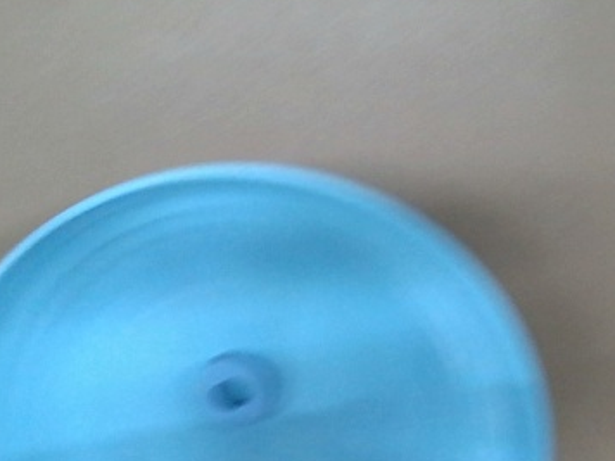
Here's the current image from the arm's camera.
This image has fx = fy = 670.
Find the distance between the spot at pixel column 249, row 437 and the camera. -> ~22.8 cm.
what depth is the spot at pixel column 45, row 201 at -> ~22.3 cm.
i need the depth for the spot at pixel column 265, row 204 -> ~21.0 cm.
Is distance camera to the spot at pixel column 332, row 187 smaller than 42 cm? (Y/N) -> Y.
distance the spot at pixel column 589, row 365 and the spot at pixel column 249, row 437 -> ~12.3 cm.
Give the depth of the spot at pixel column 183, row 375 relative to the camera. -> ~22.5 cm.
